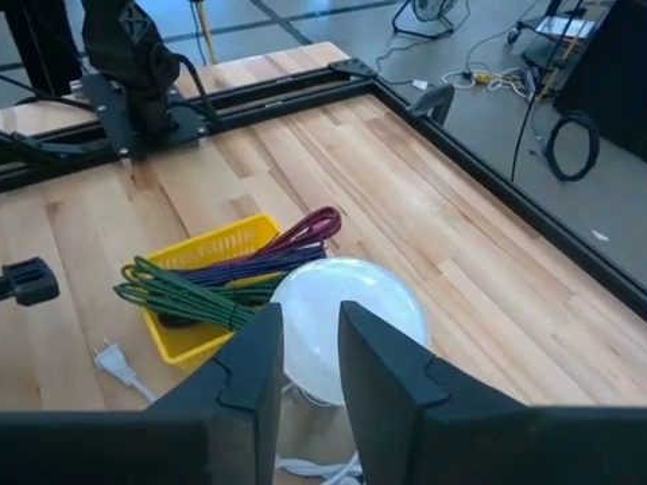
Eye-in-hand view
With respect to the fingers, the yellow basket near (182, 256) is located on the left.
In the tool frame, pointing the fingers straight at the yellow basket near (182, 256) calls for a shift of 0.10 meters left and 0.11 meters down.
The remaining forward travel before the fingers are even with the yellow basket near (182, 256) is 0.30 meters.
